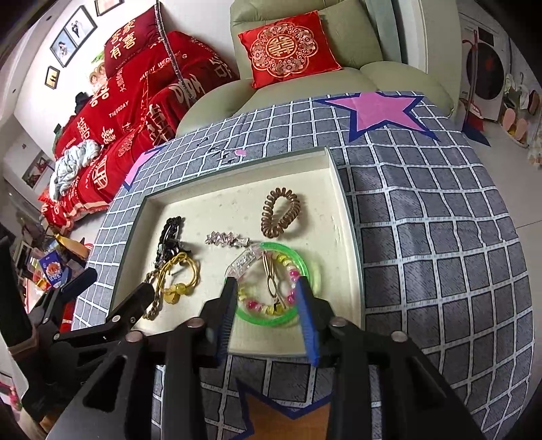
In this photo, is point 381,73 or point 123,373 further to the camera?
point 381,73

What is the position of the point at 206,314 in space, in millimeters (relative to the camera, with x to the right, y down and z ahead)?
(-27, 38, 87)

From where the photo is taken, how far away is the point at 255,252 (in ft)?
0.645

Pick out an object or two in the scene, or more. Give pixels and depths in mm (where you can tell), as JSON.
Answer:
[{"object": "brown coil tie", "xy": [281, 216]}, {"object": "green bangle", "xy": [300, 265]}, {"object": "grey checked cloth", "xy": [440, 237], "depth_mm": 155}]

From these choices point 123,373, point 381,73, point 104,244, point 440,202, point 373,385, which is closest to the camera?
point 123,373

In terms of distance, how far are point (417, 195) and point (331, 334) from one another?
0.646ft

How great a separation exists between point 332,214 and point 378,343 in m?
0.159

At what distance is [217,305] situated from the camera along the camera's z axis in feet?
0.307

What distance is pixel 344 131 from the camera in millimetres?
273

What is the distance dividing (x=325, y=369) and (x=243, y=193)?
0.221 meters

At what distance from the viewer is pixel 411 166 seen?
207 mm

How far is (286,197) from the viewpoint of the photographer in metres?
0.225

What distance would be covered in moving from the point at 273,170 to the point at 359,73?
76.2cm

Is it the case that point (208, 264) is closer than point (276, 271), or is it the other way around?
point (276, 271)

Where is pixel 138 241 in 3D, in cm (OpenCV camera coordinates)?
(-19.1, 1.6, 27.4)

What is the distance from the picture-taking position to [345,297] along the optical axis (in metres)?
0.164

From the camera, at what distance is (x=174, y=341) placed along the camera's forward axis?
0.215 ft

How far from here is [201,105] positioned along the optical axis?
68.3 centimetres
